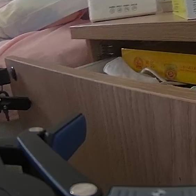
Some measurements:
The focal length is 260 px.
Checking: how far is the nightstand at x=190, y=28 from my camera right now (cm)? Approximately 27.7 centimeters
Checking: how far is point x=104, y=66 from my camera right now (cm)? Approximately 45.5 centimeters
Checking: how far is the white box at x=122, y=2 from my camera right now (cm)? Approximately 47.9 centimeters
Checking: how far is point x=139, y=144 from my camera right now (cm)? Approximately 14.8 centimeters
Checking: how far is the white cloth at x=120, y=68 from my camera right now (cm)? Approximately 43.1 centimeters
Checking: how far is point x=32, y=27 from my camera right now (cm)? Approximately 63.7 centimeters
